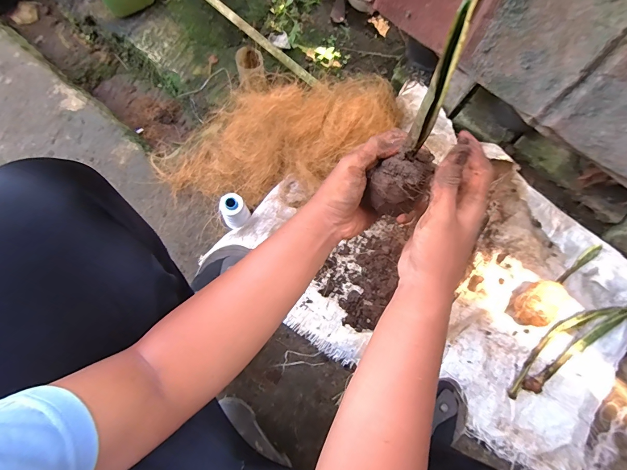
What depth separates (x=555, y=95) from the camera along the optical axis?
1.798 ft

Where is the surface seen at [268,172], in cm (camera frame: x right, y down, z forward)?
(-10.2, -14.2, 76.6)

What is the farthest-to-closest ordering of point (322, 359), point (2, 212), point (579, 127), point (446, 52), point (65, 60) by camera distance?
point (65, 60) > point (322, 359) > point (579, 127) > point (2, 212) > point (446, 52)

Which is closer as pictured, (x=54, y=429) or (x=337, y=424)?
(x=54, y=429)

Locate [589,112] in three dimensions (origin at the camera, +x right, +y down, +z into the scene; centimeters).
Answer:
(43.1, -19.2, 54.0)

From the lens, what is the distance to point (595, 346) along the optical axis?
2.430ft

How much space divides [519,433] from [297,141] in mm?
740

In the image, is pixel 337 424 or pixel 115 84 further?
pixel 115 84

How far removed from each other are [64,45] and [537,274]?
1.418 metres

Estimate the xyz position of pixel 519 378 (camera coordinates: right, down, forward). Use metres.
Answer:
(0.426, 0.296, 0.727)

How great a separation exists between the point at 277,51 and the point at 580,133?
26.05 inches

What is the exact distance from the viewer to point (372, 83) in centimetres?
73.2

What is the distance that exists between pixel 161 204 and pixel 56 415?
598 mm

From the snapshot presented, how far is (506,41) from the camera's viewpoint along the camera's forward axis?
21.71 inches

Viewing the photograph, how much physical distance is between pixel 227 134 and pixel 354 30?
476 mm

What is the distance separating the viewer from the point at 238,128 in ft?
2.405

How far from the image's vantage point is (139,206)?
2.607ft

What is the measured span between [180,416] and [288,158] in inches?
21.79

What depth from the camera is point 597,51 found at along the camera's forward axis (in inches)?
18.76

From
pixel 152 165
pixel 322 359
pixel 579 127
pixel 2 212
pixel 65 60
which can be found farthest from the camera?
pixel 65 60

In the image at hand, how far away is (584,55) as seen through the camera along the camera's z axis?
49.1 cm

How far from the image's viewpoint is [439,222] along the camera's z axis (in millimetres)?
304

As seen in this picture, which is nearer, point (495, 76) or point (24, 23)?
point (495, 76)
